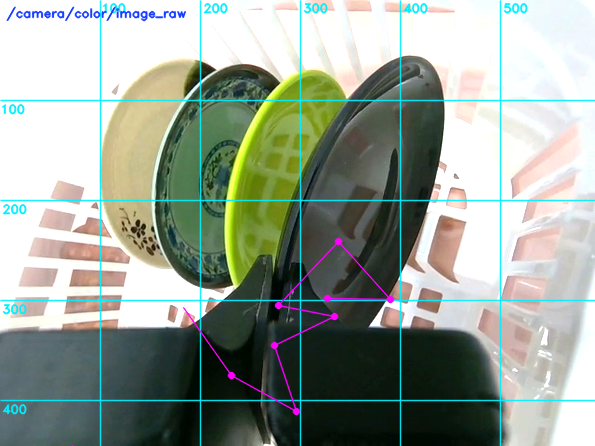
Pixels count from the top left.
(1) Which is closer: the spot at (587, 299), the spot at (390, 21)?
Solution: spot at (587, 299)
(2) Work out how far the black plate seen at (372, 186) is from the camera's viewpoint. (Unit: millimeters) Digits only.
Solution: 178
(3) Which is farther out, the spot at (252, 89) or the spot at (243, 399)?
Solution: spot at (252, 89)
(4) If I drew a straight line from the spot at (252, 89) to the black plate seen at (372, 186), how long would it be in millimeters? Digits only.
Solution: 116
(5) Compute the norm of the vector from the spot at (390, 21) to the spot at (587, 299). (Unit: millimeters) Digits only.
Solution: 163
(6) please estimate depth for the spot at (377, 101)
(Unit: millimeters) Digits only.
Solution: 154
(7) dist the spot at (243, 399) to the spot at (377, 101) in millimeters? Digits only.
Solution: 131
